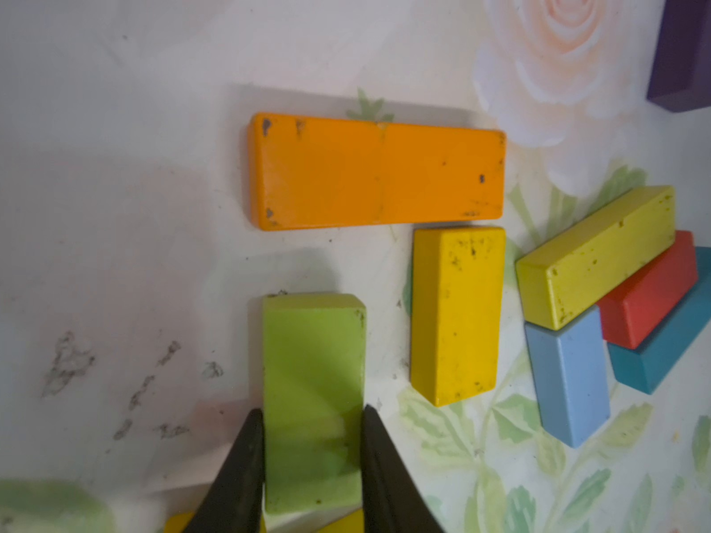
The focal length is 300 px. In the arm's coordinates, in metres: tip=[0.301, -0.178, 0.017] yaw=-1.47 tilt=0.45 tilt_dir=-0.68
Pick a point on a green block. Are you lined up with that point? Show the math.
Green block: pixel (314, 369)
Spot straight below the gripper: (315, 427)
Error right in the image ~ -0.003 m
Error up in the image ~ 0.022 m
Image right, in the arm's axes = (cos(yaw), sin(yaw)) = (cos(-1.47), sin(-1.47)) = (0.101, -0.995)
Image up, in the arm's axes = (-sin(yaw), cos(yaw)) = (0.995, 0.101)
Move = error right * image right + error up * image up = -0.003 * (0.101, -0.995) + 0.022 * (0.995, 0.101) = (0.022, 0.005) m
Goal = tip + move = (0.301, -0.178) + (0.022, 0.005) = (0.323, -0.173) m
Length of the move = sqrt(0.022**2 + 0.005**2) = 0.023 m
Lined up (within 0.02 m)? 0.023 >= 0.02, so no
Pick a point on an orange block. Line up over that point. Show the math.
Orange block: pixel (375, 172)
Spot straight below the gripper: (315, 427)
Error right in the image ~ 0.017 m
Error up in the image ~ 0.074 m
Image right, in the arm's axes = (cos(yaw), sin(yaw)) = (cos(-1.47), sin(-1.47)) = (0.101, -0.995)
Image up, in the arm's axes = (-sin(yaw), cos(yaw)) = (0.995, 0.101)
Move = error right * image right + error up * image up = 0.017 * (0.101, -0.995) + 0.074 * (0.995, 0.101) = (0.075, -0.009) m
Goal = tip + move = (0.301, -0.178) + (0.075, -0.009) = (0.376, -0.187) m
Length of the move = sqrt(0.075**2 + (-0.009)**2) = 0.076 m
Already lined up (within 0.02 m)? 0.076 >= 0.02, so no
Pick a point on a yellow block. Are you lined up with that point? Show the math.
Yellow block: pixel (456, 315)
Spot straight below the gripper: (315, 427)
Error right in the image ~ 0.051 m
Error up in the image ~ 0.030 m
Image right, in the arm's axes = (cos(yaw), sin(yaw)) = (cos(-1.47), sin(-1.47)) = (0.101, -0.995)
Image up, in the arm's axes = (-sin(yaw), cos(yaw)) = (0.995, 0.101)
Move = error right * image right + error up * image up = 0.051 * (0.101, -0.995) + 0.030 * (0.995, 0.101) = (0.035, -0.048) m
Goal = tip + move = (0.301, -0.178) + (0.035, -0.048) = (0.336, -0.226) m
Length of the move = sqrt(0.035**2 + (-0.048)**2) = 0.059 m
Lined up (within 0.02 m)? 0.059 >= 0.02, so no
